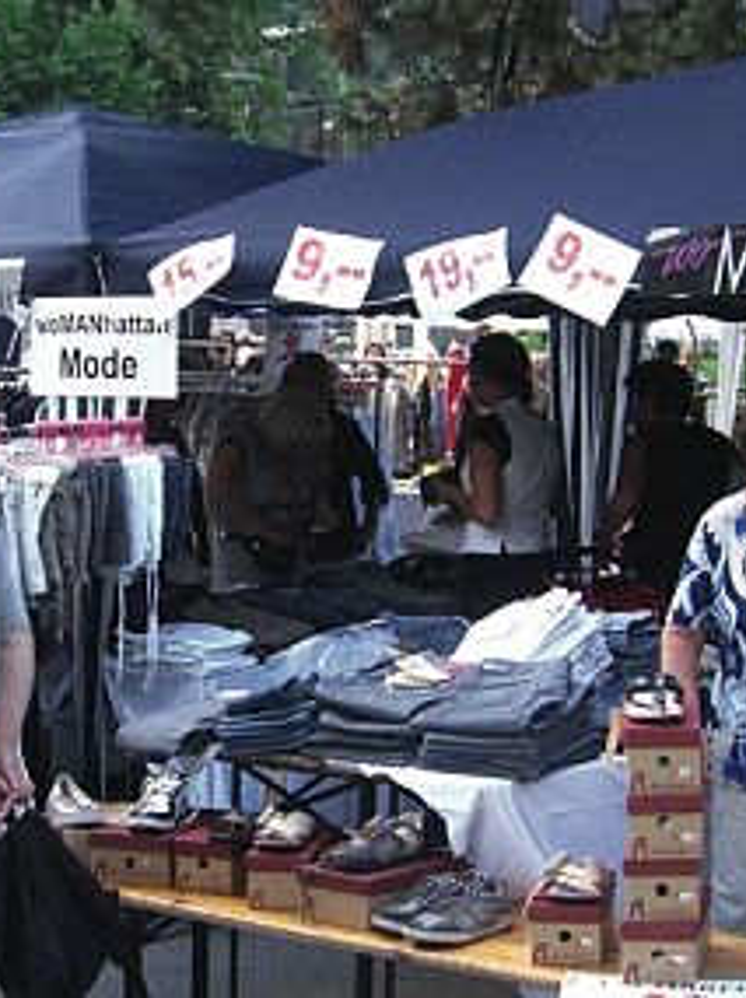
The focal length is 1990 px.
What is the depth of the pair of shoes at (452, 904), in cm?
414.8
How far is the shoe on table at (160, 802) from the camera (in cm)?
465.6
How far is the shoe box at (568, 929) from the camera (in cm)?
389.3
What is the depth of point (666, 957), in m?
3.811
